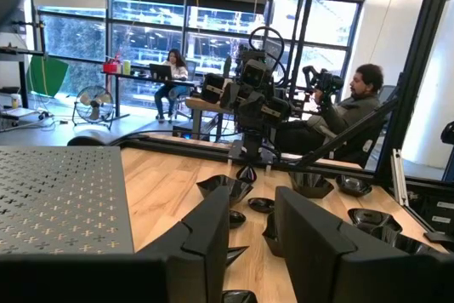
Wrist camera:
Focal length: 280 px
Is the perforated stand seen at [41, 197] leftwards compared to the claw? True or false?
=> true
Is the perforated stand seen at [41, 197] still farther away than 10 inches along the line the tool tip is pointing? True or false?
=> false
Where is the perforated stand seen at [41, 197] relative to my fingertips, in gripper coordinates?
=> 6.4 inches left / 2.1 inches down / 3.8 inches forward
